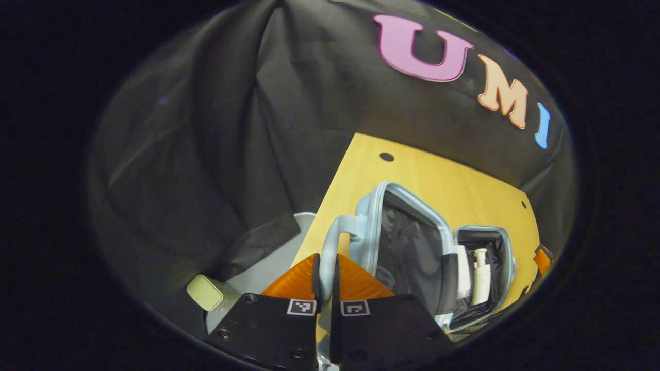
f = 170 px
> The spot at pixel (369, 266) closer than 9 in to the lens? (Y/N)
Y
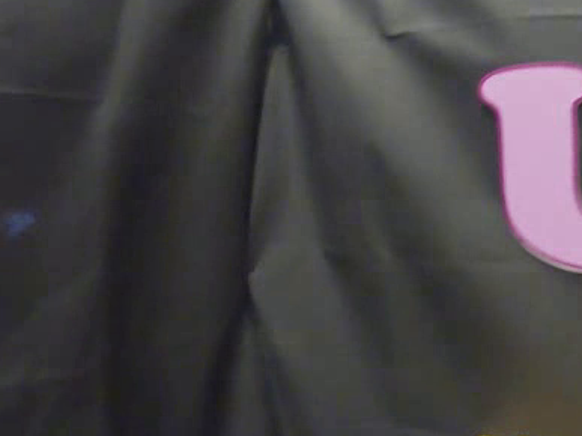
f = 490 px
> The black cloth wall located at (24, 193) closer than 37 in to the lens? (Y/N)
Y
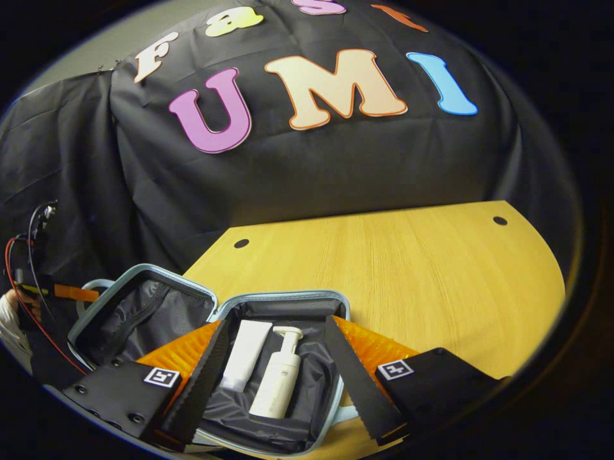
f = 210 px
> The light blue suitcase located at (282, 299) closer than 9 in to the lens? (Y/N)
N
